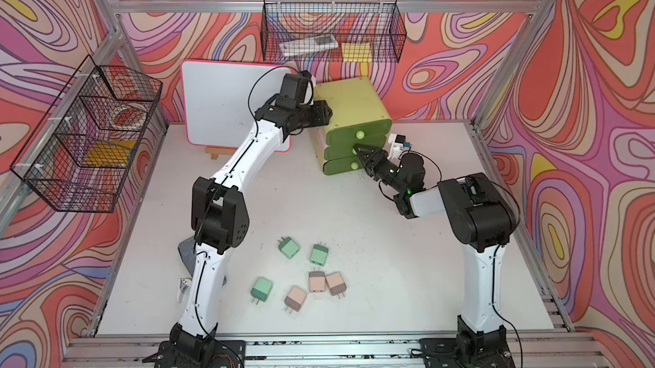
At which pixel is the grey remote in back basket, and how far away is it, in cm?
(309, 45), 90.5 cm
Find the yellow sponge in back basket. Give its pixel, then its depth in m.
(363, 51), 0.927 m
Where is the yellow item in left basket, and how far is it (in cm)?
(100, 153), 72.7 cm
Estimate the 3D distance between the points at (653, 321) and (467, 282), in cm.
36.2
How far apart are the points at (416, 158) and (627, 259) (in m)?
0.464
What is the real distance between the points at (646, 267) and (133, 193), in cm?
129.9
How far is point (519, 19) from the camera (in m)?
0.961
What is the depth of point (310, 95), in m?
0.790
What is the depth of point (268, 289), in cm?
83.1
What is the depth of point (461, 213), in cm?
58.9
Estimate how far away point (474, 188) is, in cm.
66.1
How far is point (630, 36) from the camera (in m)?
0.670
